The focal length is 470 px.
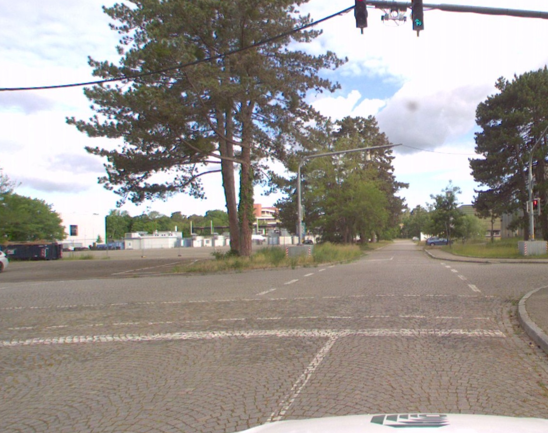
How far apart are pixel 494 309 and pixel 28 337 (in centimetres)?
882

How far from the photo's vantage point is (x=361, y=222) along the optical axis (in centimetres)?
5714

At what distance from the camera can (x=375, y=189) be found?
58117mm

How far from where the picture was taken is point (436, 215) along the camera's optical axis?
49.7 metres

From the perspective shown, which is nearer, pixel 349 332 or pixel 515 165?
pixel 349 332

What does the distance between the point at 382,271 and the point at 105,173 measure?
1753cm

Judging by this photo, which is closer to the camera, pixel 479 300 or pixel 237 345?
pixel 237 345

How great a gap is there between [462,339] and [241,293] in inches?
330

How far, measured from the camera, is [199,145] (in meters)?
24.6

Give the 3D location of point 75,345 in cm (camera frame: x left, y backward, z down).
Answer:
(294, -837, 201)

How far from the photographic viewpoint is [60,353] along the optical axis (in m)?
7.72

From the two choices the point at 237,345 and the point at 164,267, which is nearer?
the point at 237,345

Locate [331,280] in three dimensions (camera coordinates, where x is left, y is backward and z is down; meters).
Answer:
(-2.15, -16.75, 2.27)

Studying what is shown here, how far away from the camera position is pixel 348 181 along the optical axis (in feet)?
183

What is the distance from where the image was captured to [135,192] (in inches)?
1273

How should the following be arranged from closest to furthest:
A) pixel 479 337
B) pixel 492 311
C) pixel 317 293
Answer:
1. pixel 479 337
2. pixel 492 311
3. pixel 317 293

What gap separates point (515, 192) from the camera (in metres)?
38.3

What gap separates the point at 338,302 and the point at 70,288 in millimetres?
11878

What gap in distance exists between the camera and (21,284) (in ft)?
75.0

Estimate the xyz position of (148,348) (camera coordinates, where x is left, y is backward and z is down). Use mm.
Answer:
(1730, -7635, 1956)

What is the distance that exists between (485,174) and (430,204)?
46.7 ft

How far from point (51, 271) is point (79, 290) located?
13.6 meters

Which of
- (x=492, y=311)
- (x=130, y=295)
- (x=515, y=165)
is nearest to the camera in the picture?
(x=492, y=311)
